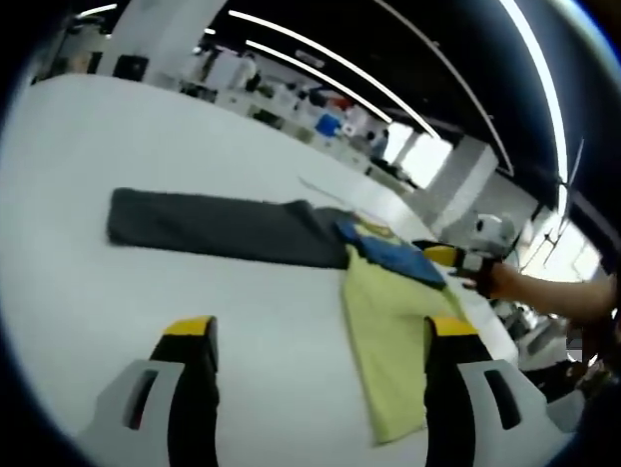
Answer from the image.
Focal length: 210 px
Operator: the point at x=399, y=394 vs the point at x=162, y=167, which is further away
Robot: the point at x=162, y=167
Operator: Distance of the point at x=338, y=163 from the lens (inches)?
Robot: approximately 39.5 in
Operator: Report the depth value at the point at x=349, y=381. Answer in inches.
Robot: approximately 5.9 in
Operator: Along the viewing direction, how far away is the point at x=298, y=358 (inches)?
Robot: approximately 5.9 in
